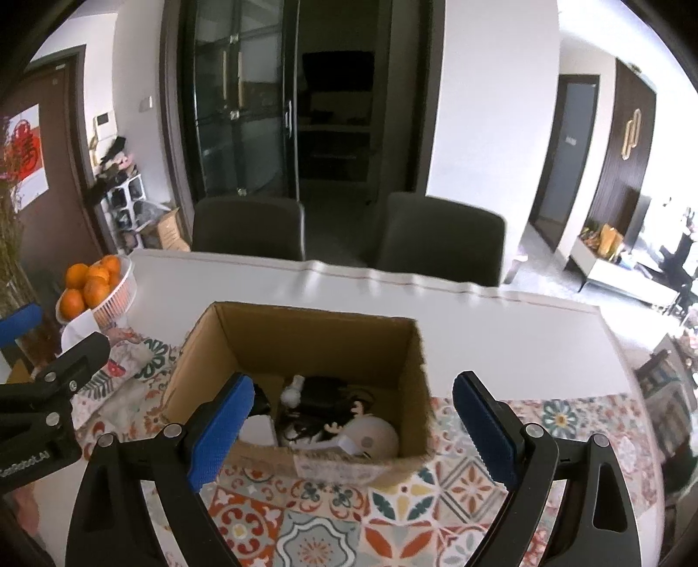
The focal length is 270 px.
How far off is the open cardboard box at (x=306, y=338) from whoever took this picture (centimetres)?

30.7 cm

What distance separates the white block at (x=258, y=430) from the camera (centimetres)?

28.2 cm

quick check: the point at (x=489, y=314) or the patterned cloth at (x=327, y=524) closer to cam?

the patterned cloth at (x=327, y=524)

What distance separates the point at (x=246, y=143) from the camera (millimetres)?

1290 mm

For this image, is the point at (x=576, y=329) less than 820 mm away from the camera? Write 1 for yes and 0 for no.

1

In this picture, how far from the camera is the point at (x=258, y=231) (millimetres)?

650 mm

